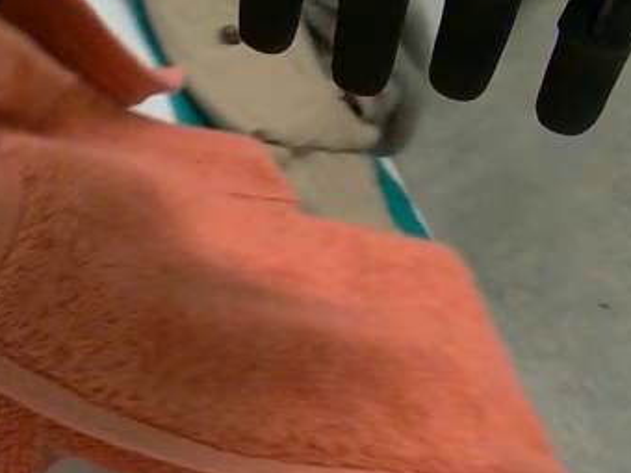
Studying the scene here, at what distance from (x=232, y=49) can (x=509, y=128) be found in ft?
1.33

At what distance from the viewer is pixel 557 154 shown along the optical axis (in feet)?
2.41

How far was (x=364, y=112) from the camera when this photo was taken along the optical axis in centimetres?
57.4

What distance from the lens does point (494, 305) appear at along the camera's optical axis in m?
0.71

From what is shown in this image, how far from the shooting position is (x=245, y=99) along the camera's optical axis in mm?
473

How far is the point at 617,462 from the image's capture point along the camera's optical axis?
577mm

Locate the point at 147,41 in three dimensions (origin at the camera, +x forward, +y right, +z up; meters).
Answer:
(0.471, -0.107, 0.124)

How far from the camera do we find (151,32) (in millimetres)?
483

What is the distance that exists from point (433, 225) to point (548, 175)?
127 millimetres

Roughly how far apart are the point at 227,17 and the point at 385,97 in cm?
14.9

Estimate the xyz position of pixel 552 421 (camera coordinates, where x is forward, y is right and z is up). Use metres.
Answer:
(0.622, 0.198, -0.157)

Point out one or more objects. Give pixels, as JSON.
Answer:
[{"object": "orange towel", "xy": [219, 331]}]

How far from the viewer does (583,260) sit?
669 millimetres

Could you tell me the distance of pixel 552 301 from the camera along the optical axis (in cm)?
67.0
